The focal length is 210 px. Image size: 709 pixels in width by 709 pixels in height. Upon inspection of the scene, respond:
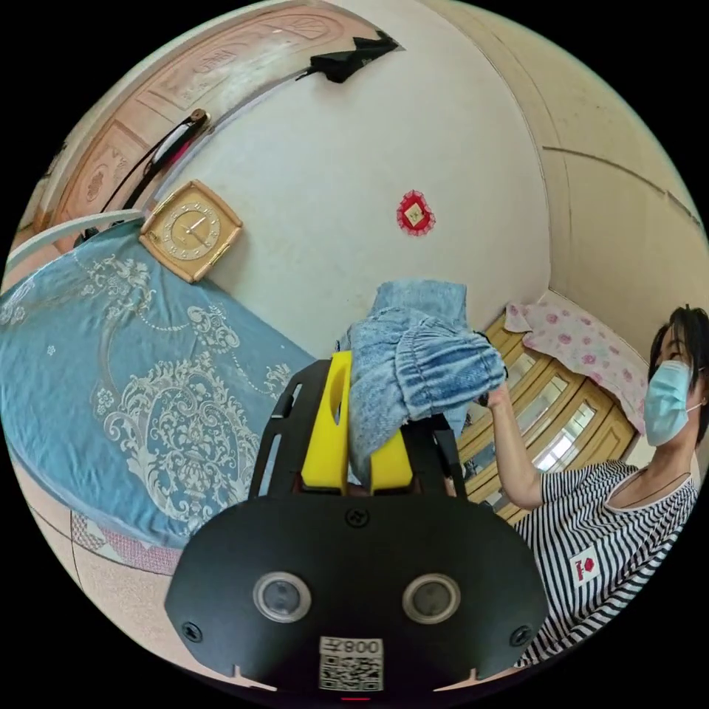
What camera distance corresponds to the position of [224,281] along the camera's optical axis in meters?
0.89

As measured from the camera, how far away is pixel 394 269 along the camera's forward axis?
1.21 m

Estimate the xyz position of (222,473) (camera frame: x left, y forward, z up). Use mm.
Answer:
(294, 358, -250)

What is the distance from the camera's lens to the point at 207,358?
56.9cm

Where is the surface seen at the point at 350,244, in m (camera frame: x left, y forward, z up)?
(0.033, 1.023, 0.621)

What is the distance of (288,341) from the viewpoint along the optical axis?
1177 millimetres

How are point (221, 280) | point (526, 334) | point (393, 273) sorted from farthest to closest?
point (526, 334) → point (393, 273) → point (221, 280)

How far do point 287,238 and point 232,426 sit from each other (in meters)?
0.88

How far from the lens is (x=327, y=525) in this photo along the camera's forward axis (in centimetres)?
4.4

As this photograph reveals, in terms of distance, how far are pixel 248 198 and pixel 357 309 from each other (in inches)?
34.59

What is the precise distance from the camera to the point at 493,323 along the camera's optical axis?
1953 mm

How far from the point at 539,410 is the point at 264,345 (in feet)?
7.12

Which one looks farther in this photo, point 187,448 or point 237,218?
point 237,218

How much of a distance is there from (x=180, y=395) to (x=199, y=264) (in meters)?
0.63

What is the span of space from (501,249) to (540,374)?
1.16 meters

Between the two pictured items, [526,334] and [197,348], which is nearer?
[197,348]

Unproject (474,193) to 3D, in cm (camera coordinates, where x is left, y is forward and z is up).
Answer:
(-81.2, 100.9, 114.5)

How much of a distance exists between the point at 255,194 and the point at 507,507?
8.712 ft

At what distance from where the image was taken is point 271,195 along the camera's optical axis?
73.6cm

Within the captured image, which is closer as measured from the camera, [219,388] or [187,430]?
[187,430]

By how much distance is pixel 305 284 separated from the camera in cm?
107.0

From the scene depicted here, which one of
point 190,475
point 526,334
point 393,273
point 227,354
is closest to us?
point 190,475

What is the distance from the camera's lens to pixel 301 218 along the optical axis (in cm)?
85.7
